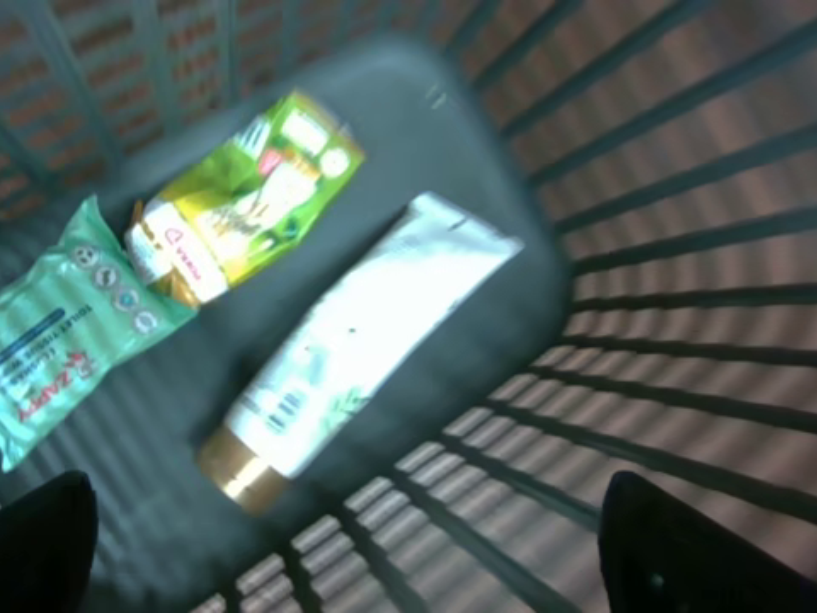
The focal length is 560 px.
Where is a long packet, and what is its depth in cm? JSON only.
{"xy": [237, 211], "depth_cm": 30.1}
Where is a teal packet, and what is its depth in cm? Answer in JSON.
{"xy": [21, 358], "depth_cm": 27.9}
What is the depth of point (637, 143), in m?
0.280
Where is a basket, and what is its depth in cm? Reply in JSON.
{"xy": [661, 128], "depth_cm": 26.5}
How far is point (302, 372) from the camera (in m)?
0.290
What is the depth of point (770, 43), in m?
0.210
